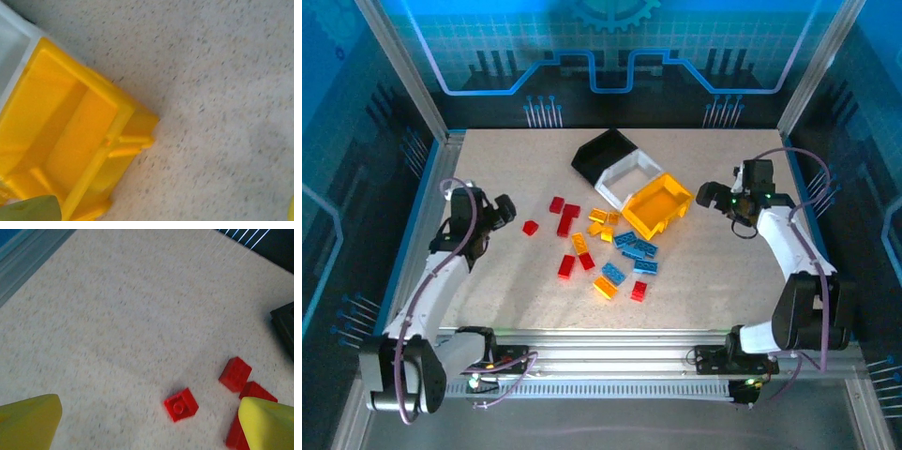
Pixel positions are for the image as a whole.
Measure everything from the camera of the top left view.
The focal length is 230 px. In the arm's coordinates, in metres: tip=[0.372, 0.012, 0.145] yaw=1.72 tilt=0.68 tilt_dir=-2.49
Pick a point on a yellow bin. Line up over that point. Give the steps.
Yellow bin: at (69, 142)
Going straight down, the gripper lands at: (224, 173)
Gap right in the picture ≈ -0.186 m
Gap up in the picture ≈ 0.034 m
Picture right, in the arm's axes = (cos(yaw), sin(yaw)) = (cos(1.72), sin(1.72)) = (-0.149, 0.989)
Picture up, in the arm's axes = (-sin(yaw), cos(yaw)) = (-0.989, -0.149)
Move = gap right * picture right + gap up * picture up = -0.186 * (-0.149, 0.989) + 0.034 * (-0.989, -0.149) = (-0.006, -0.189) m
Goal = tip + move = (0.372, 0.012) + (-0.006, -0.189) = (0.366, -0.177) m
Length of the move = sqrt((-0.006)^2 + (-0.189)^2) = 0.189 m
Already lined up (within 0.02 m)? 0.189 >= 0.02, so no
